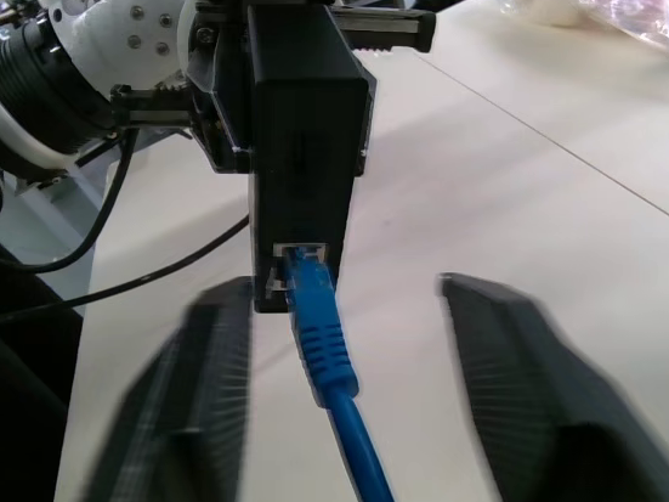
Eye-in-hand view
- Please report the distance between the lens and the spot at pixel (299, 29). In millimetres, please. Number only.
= 115
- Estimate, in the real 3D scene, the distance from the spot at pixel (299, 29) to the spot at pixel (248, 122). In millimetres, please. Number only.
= 26
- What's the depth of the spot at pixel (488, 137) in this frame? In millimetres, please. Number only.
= 403
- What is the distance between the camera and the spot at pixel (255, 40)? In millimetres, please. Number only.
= 109
